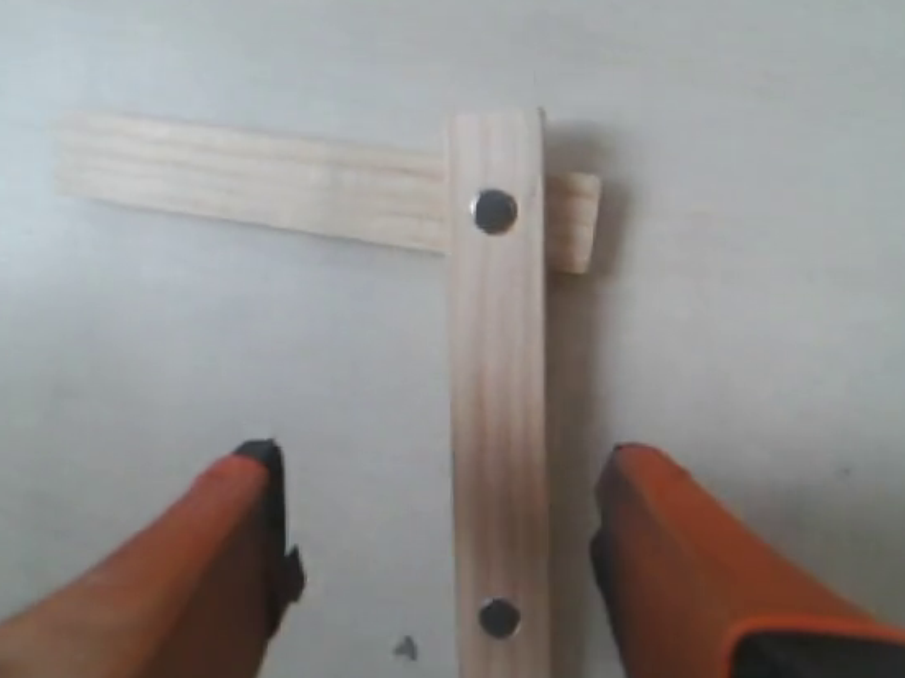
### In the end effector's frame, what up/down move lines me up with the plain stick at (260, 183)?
Up by 3.5 cm

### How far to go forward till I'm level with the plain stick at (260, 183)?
5.5 cm

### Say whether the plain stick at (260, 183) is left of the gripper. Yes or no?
Yes

